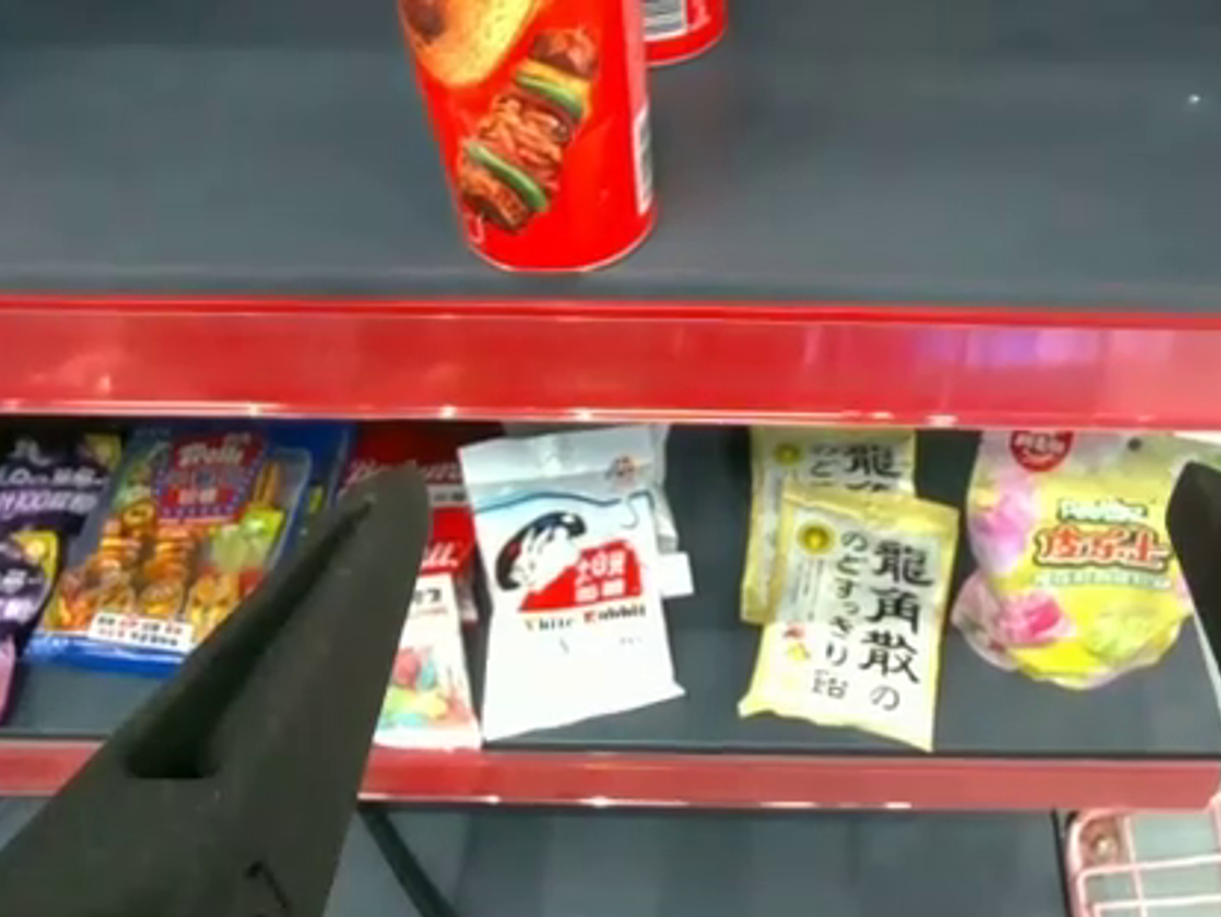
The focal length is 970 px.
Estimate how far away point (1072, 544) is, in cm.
60.1
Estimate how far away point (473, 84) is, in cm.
25.6
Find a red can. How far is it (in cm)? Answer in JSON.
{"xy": [529, 63], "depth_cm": 24.8}
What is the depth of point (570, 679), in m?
0.676
